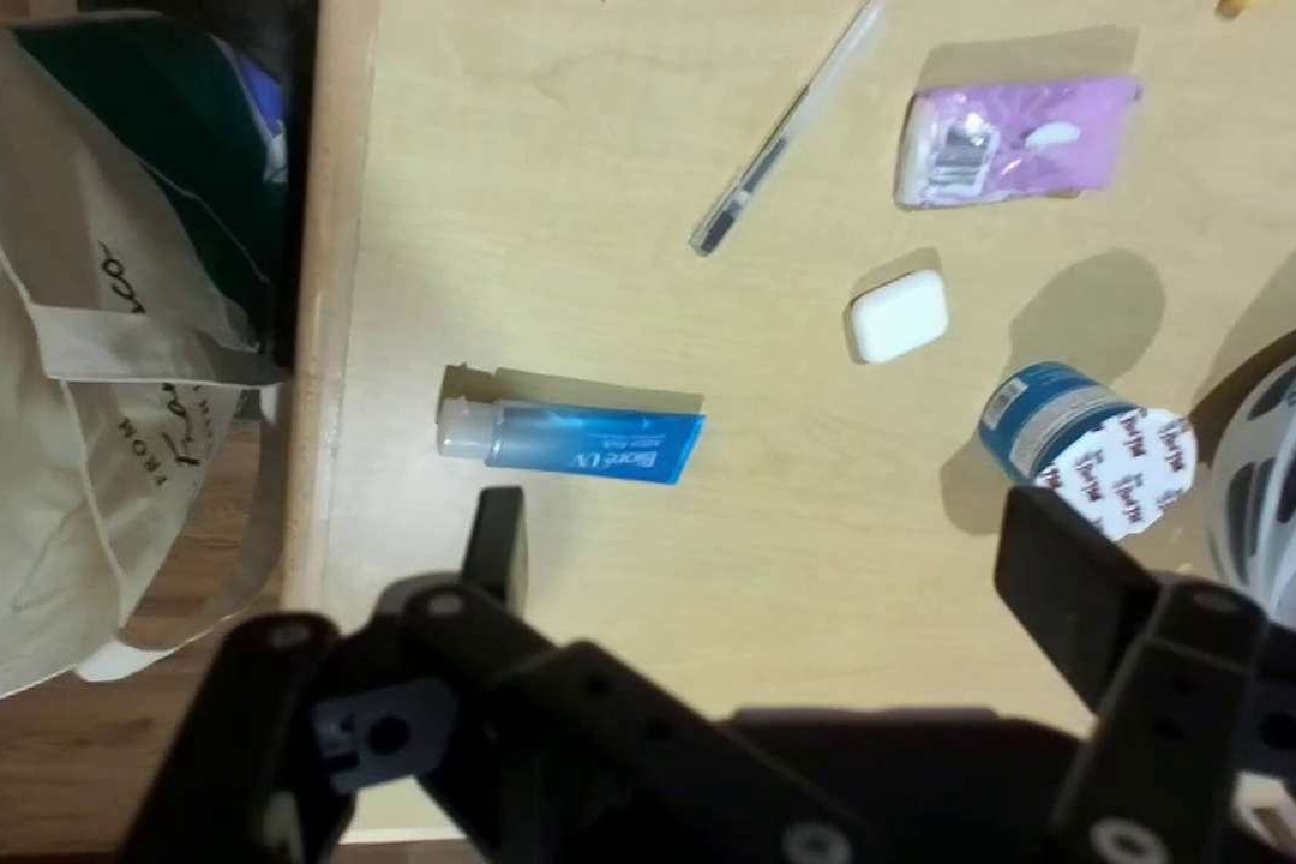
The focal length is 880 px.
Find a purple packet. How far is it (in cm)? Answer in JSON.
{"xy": [1019, 139], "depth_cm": 44.0}
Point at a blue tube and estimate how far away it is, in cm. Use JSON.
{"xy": [593, 441], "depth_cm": 49.3}
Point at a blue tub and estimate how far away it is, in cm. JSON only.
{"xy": [1055, 419], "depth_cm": 50.0}
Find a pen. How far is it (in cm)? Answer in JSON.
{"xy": [786, 129], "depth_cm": 44.0}
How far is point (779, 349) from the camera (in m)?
0.51
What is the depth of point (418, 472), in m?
0.50
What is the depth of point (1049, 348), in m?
0.54
